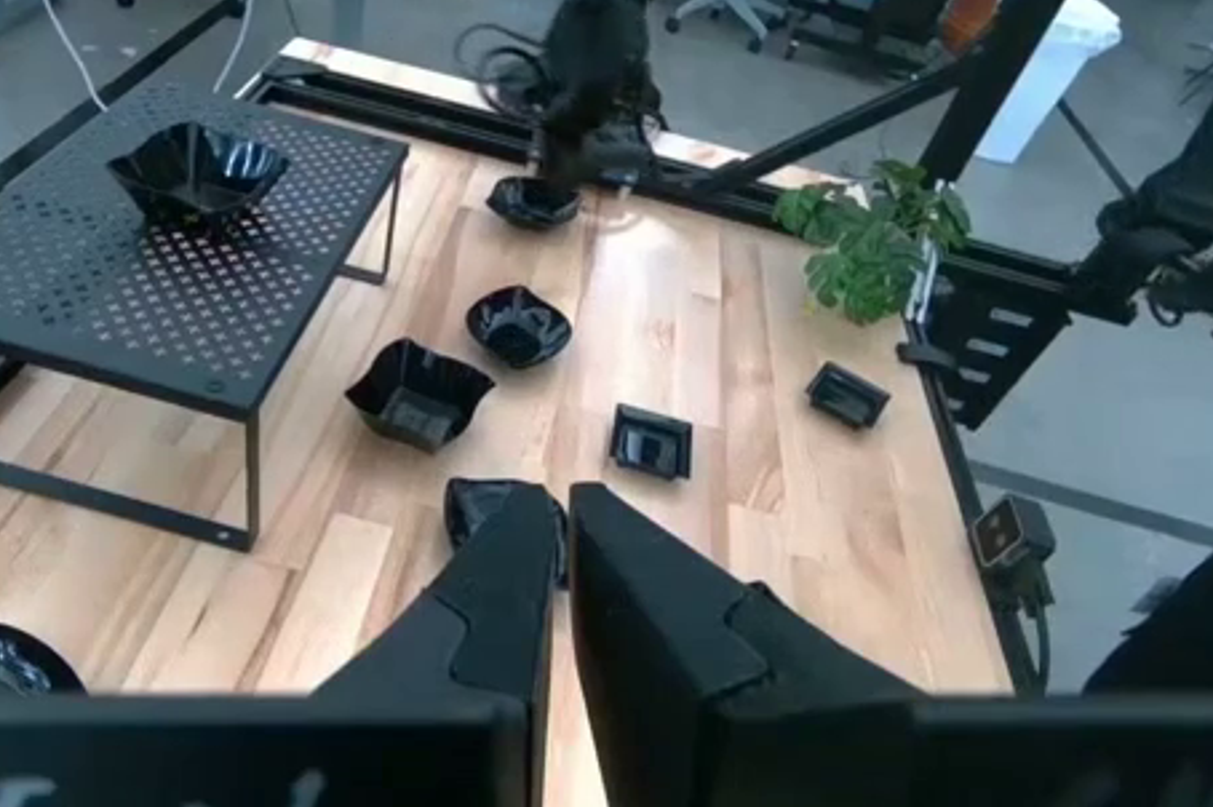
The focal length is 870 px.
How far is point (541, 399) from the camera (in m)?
0.691
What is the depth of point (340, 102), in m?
0.971
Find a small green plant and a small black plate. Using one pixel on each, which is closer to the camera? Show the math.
Small green plant: at (872, 233), depth ~ 81.1 cm
Small black plate: at (647, 436), depth ~ 67.1 cm
Depths: 67.1 < 81.1
Answer: small black plate
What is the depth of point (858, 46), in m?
3.769
